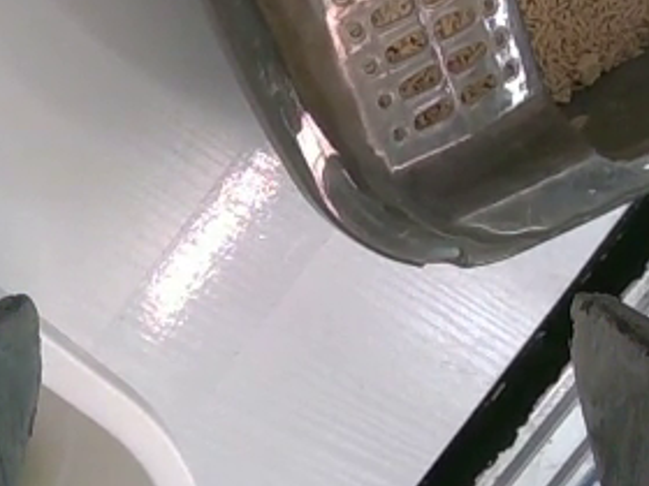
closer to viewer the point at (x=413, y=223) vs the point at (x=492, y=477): the point at (x=413, y=223)
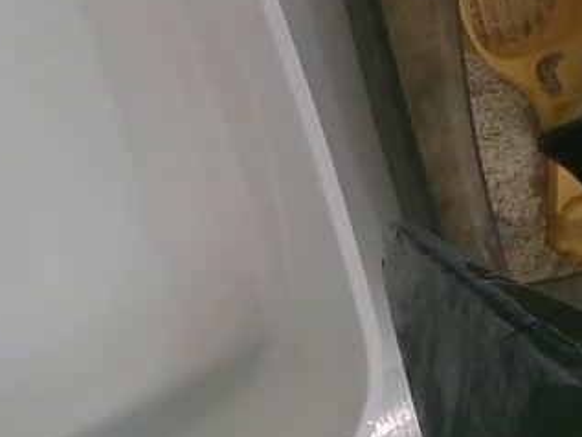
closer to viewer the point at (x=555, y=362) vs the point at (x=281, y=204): the point at (x=555, y=362)
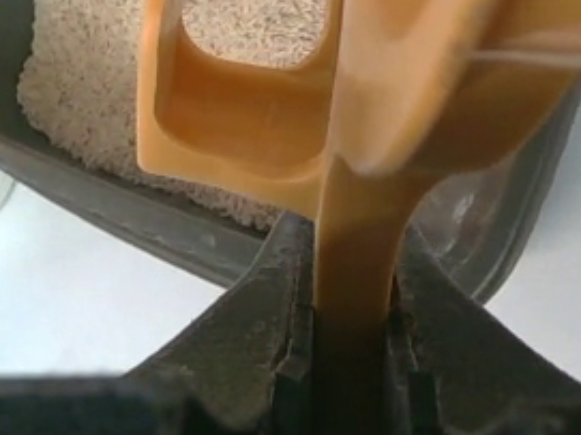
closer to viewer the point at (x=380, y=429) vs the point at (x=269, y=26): the point at (x=380, y=429)
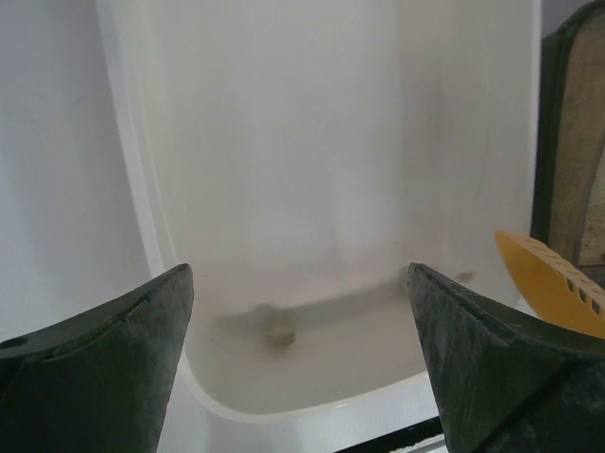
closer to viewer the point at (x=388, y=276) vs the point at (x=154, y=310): the point at (x=154, y=310)
